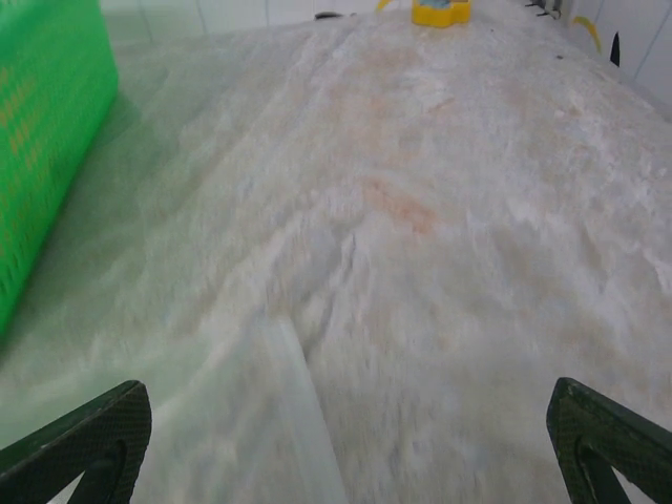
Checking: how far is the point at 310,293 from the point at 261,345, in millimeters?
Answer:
approx. 32 millimeters
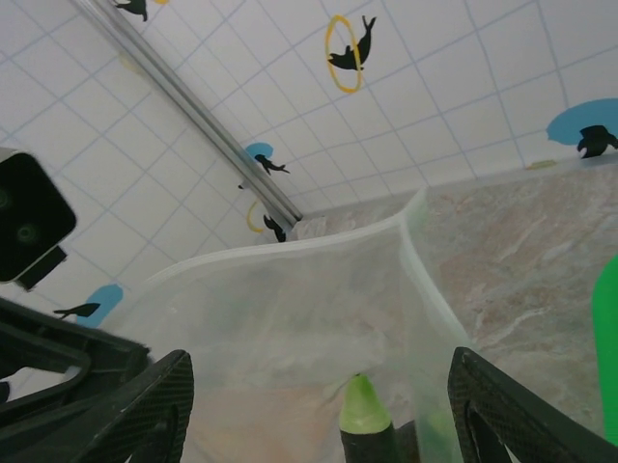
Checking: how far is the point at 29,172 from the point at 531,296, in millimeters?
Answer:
approx. 409 millimeters
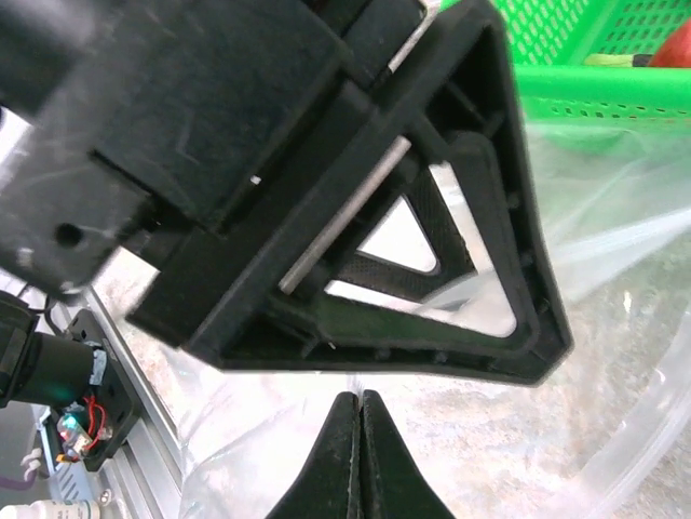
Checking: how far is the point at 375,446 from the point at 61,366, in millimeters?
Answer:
approx. 415 millimeters
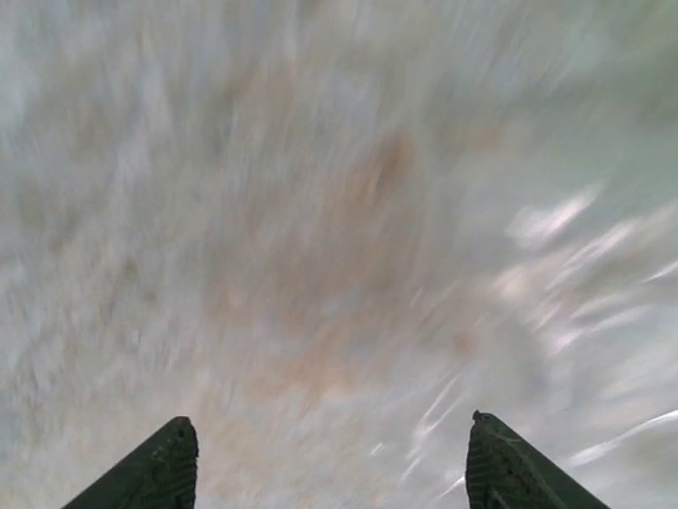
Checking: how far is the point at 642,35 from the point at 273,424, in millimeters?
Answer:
approx. 165 millimeters
